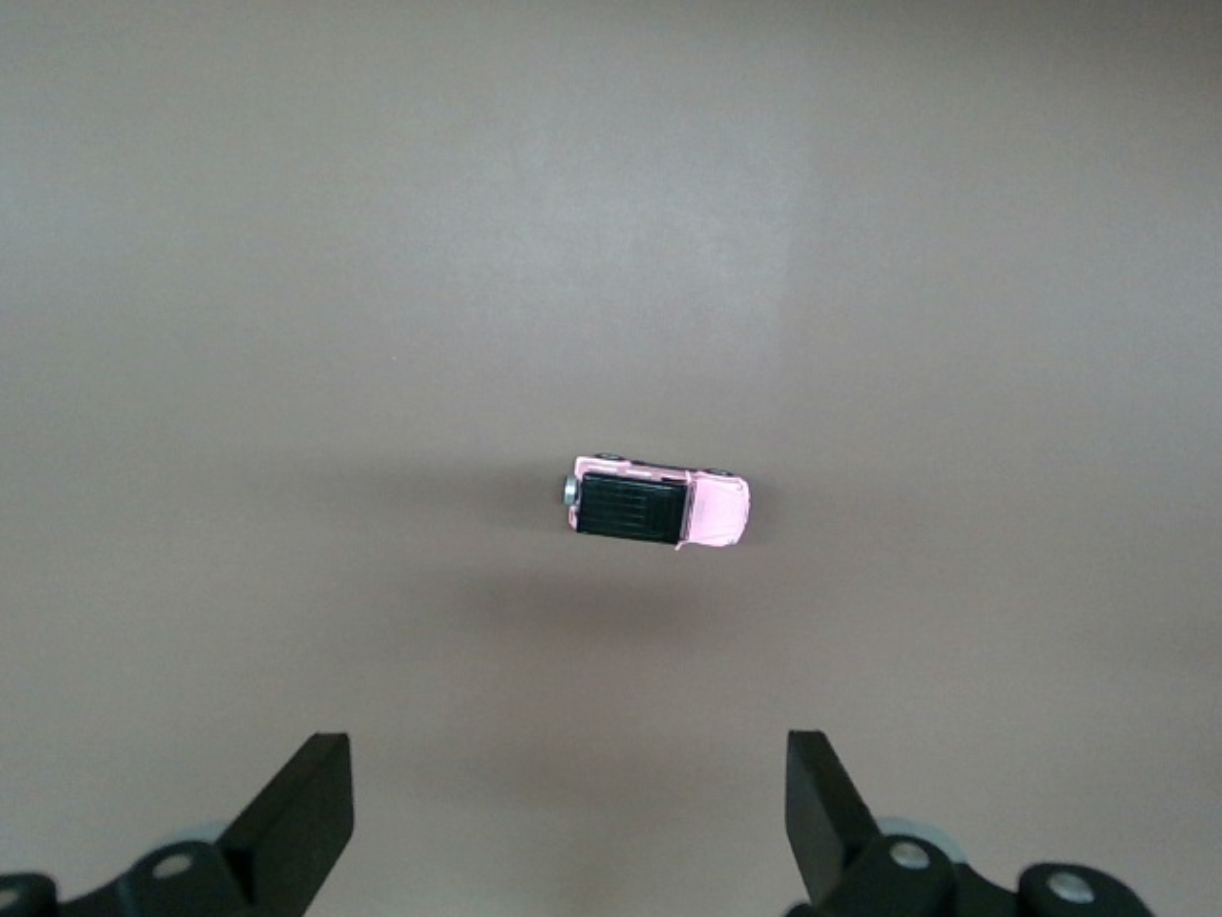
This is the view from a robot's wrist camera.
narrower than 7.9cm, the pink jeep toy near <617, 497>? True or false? True
